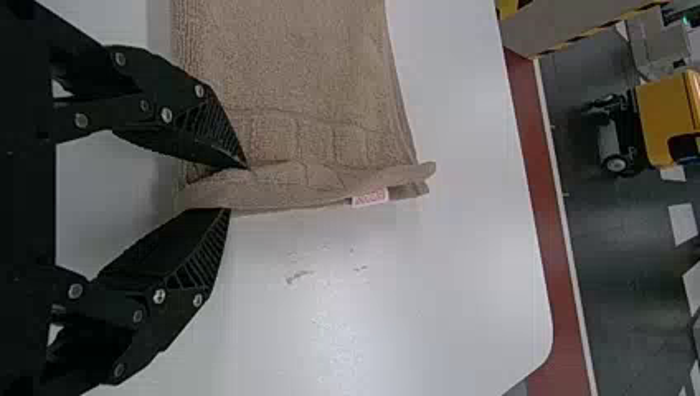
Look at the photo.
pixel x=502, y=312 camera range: 35.4 cm
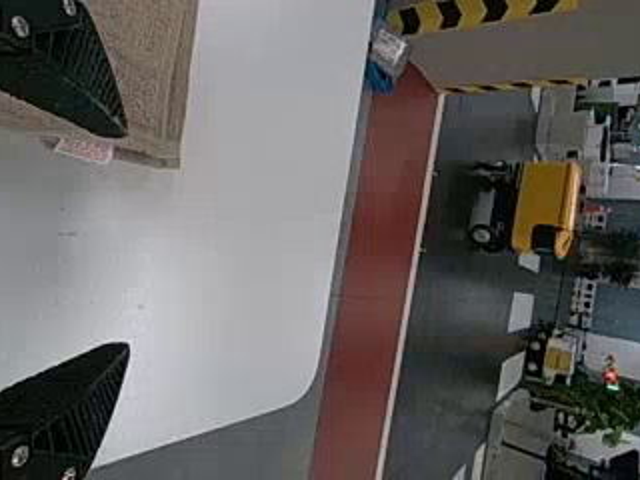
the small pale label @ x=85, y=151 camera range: 21.6 cm
